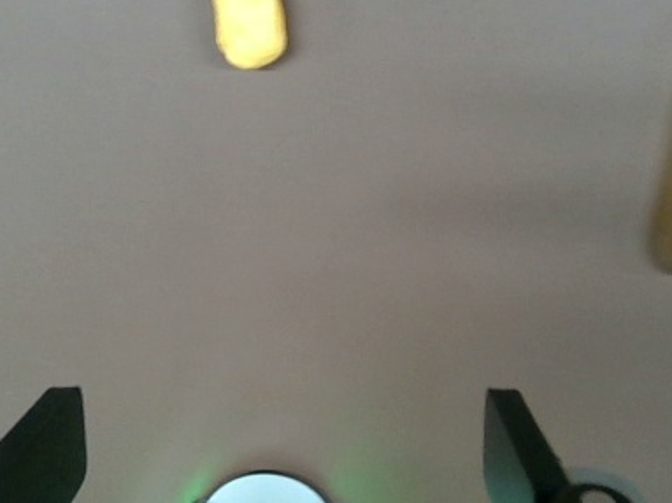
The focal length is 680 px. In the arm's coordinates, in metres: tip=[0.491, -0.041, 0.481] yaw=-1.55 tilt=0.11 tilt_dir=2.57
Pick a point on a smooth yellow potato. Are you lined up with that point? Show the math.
Smooth yellow potato: pixel (250, 30)
Going straight down, the gripper lands at: (349, 151)
Offset right in the image ≈ -0.079 m
Offset up in the image ≈ 0.111 m
Image right, in the arm's axes = (cos(yaw), sin(yaw)) = (cos(-1.55), sin(-1.55)) = (0.021, -1.000)
Image up, in the arm's axes = (-sin(yaw), cos(yaw)) = (1.000, 0.021)
Move = offset right × image right + offset up × image up = -0.079 × (0.021, -1.000) + 0.111 × (1.000, 0.021) = (0.109, 0.081) m
New position = tip + move = (0.491, -0.041) + (0.109, 0.081) = (0.600, 0.040) m
Distance to move = √(0.109² + 0.081²) = 0.136 m
Lined up (within 0.02 m)? 0.136 ≥ 0.02, so no
